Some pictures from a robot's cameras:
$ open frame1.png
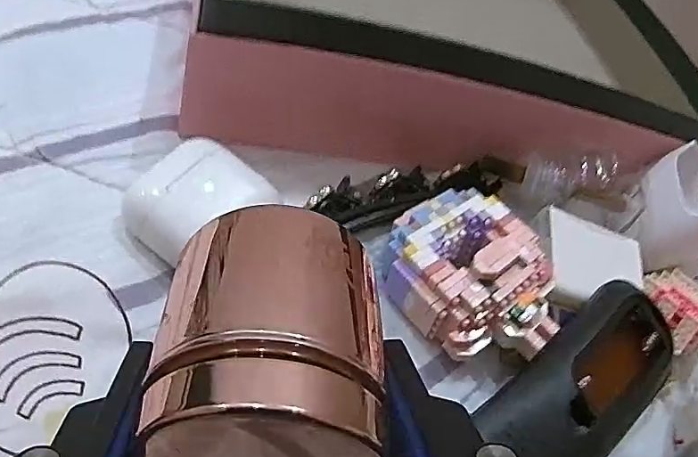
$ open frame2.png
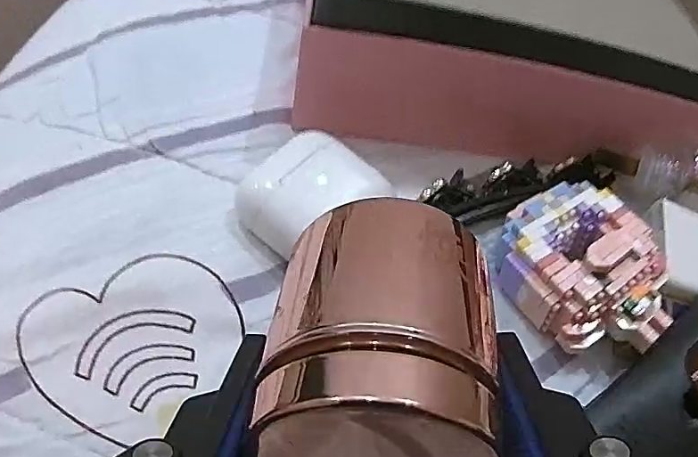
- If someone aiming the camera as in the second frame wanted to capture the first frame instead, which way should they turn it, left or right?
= right
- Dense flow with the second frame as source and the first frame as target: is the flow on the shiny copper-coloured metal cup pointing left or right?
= left
